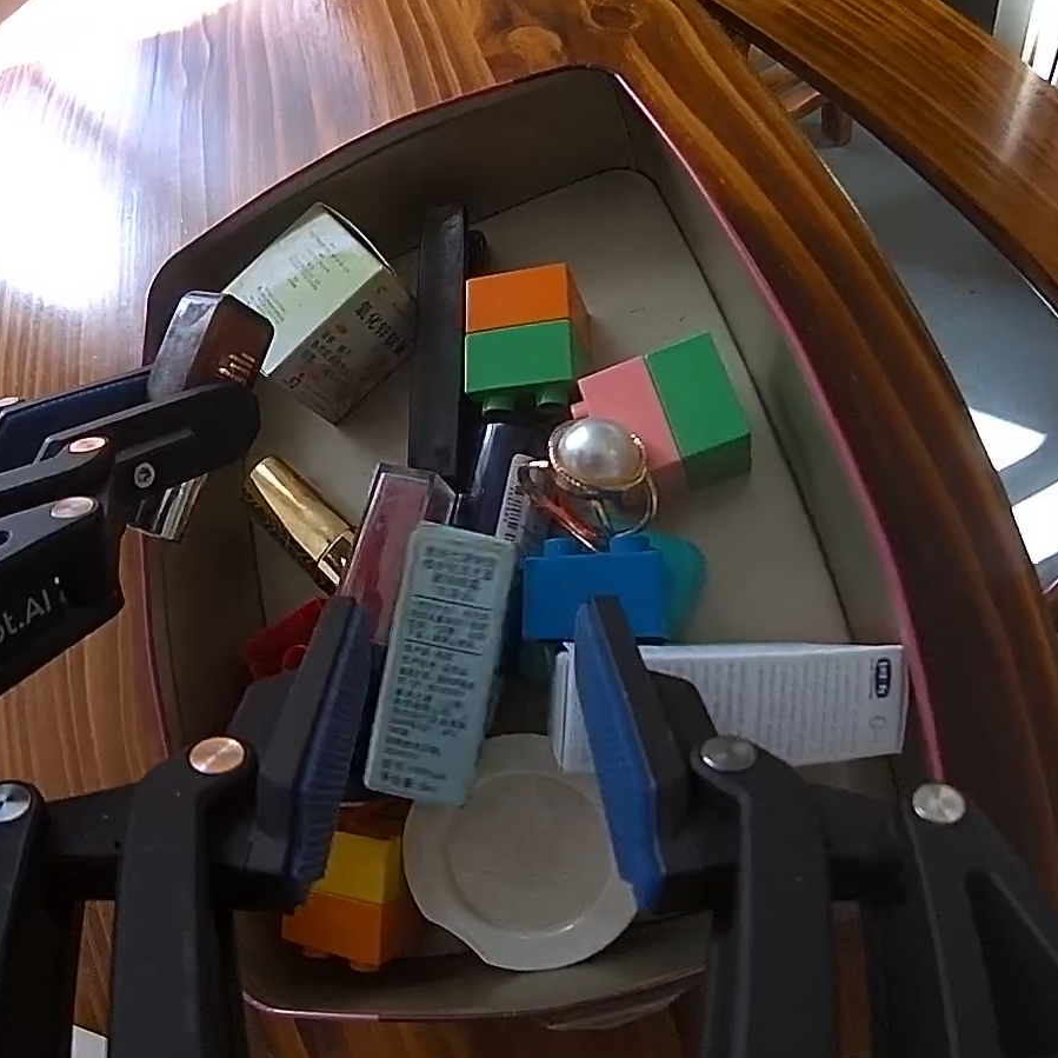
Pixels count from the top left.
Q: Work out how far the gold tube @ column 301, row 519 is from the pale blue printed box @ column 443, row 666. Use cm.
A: 8.2cm
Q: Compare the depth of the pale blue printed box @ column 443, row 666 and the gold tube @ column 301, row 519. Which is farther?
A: the gold tube
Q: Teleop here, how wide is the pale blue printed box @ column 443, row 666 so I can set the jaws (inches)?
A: 1.0in
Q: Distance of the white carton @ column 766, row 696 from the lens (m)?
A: 0.126m
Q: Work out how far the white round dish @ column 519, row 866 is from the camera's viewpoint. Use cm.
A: 15.9cm
